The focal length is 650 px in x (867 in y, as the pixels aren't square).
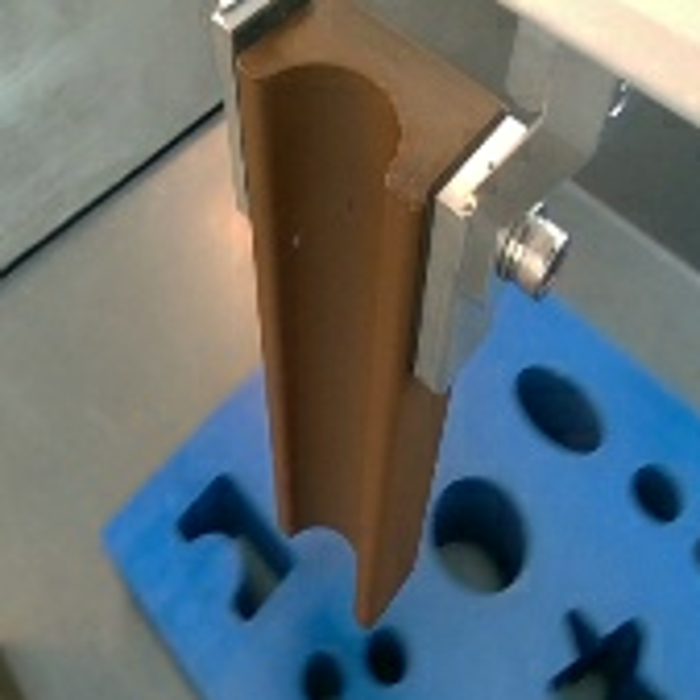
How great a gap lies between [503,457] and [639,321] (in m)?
0.15

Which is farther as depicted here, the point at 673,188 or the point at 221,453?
the point at 673,188

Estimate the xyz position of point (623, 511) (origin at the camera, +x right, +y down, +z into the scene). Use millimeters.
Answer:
(118, 53, 281)

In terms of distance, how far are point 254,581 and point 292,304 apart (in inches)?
7.06

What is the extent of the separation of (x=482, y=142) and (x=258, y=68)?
44mm

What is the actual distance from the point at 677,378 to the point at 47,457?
35.8cm

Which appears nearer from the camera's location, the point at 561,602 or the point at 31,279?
the point at 561,602

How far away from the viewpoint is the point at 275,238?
0.15 m

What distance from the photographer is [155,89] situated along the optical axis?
1.538 ft

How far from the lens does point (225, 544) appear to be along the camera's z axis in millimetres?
272

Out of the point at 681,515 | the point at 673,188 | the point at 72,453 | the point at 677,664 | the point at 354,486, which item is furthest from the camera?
the point at 673,188

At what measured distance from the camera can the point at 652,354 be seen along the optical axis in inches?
15.16

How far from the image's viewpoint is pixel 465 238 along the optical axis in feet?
0.35

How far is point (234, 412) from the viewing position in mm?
304

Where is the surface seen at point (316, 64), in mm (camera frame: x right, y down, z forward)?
(-6, -41, 126)

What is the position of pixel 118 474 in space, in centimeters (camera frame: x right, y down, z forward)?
(-12.7, 5.1, 34.6)

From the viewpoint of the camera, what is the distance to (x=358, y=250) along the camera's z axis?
0.14 m

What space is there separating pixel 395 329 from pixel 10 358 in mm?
337

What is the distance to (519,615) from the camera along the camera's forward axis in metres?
0.26

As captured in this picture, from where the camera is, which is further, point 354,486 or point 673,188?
point 673,188

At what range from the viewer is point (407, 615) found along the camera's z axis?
0.847ft

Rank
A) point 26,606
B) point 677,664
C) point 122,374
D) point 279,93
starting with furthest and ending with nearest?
point 122,374 → point 26,606 → point 677,664 → point 279,93

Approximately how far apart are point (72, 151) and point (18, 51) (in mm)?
57
